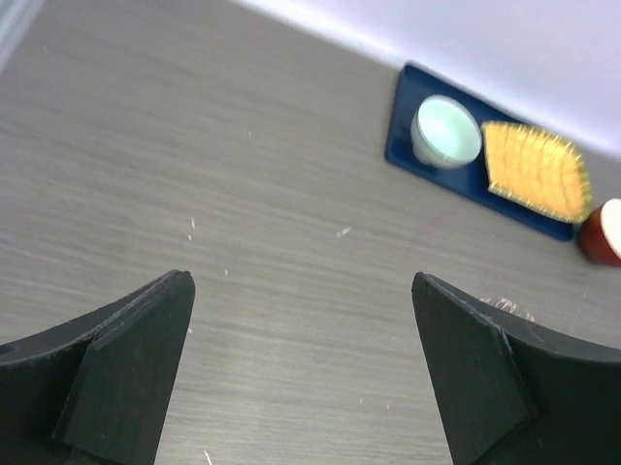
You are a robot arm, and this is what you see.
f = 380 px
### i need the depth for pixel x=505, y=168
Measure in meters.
0.615 m

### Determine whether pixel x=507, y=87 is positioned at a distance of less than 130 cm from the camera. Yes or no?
yes

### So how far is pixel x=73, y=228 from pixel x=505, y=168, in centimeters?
61.1 cm

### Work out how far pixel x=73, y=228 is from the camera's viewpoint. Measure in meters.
0.383 m

